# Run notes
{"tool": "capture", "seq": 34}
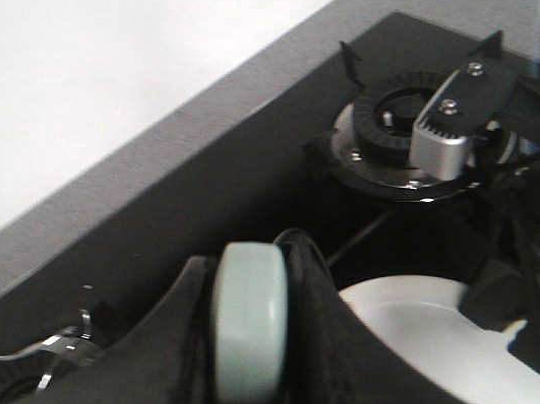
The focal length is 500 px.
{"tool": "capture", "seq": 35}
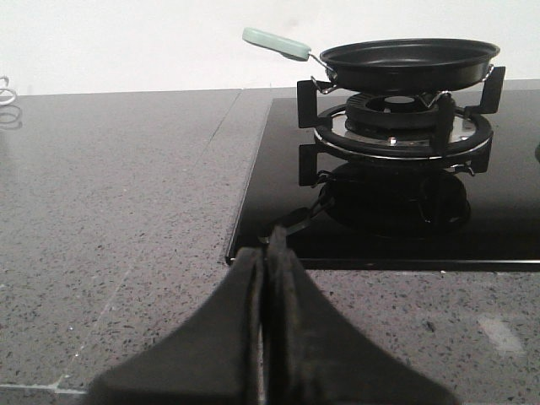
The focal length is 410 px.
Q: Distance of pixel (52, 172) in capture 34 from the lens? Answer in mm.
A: Around 588 millimeters
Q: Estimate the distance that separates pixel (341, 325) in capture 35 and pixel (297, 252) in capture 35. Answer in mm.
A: Around 184 millimeters
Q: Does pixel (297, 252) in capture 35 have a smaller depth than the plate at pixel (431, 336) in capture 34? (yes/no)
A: Yes
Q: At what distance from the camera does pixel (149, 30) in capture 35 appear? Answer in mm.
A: Around 681 millimeters
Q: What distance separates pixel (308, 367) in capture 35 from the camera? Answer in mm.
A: Around 62 millimeters
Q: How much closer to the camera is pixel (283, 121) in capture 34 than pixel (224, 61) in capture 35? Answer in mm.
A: 133 millimeters
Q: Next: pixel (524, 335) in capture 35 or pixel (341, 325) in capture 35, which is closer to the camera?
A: Pixel (341, 325) in capture 35
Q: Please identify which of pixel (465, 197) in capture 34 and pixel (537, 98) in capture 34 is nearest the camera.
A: Pixel (537, 98) in capture 34
